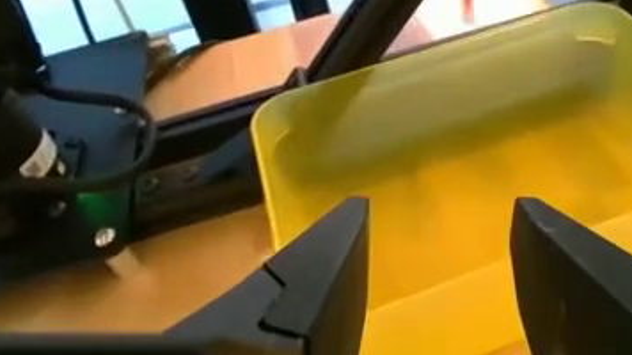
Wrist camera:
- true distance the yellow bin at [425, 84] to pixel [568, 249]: 21.0 centimeters
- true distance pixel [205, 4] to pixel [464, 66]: 47.6 centimeters
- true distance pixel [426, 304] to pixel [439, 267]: 7.8 centimeters
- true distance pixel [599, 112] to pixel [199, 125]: 22.5 centimeters
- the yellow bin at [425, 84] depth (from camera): 27.9 centimeters
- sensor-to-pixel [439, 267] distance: 26.4 centimeters
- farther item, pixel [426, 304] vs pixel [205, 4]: pixel [205, 4]
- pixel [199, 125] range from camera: 34.1 centimeters
